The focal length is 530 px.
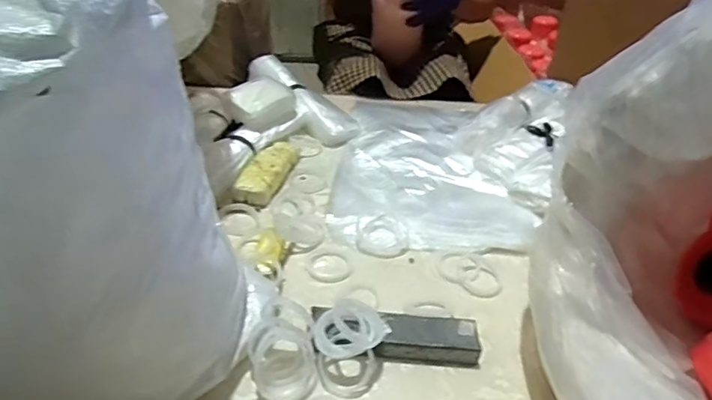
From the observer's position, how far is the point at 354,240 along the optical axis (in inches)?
29.37

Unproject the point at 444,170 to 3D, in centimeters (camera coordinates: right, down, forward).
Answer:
(14.8, -5.0, 89.0)

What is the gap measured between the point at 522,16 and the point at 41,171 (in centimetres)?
158.2

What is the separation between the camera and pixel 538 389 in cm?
57.2

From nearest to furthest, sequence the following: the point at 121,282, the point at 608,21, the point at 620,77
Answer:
the point at 121,282, the point at 620,77, the point at 608,21

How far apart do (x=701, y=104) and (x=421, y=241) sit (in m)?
0.382

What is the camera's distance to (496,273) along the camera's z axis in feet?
2.354

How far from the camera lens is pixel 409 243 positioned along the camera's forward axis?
2.456 ft

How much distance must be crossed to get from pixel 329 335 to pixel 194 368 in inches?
5.58

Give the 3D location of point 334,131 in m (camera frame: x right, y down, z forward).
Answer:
(-0.038, -0.123, 0.955)

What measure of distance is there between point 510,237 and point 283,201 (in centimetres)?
34.2

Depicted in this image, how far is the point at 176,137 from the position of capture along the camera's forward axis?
39.5cm

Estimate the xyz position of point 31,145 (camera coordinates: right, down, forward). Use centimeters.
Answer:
(-17.8, -3.0, 29.0)

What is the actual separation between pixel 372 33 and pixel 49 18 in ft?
3.605

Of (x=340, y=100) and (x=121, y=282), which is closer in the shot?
(x=121, y=282)

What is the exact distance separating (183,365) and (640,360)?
0.423m

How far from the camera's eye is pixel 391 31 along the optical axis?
1.250 meters

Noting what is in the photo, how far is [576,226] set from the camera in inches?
22.73

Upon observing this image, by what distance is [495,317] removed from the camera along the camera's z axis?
65.3 centimetres

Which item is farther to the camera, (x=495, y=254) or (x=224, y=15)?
(x=224, y=15)

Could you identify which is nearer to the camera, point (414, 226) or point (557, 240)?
point (557, 240)

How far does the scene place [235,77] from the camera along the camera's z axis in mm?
1156

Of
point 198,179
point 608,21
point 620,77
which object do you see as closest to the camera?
point 198,179
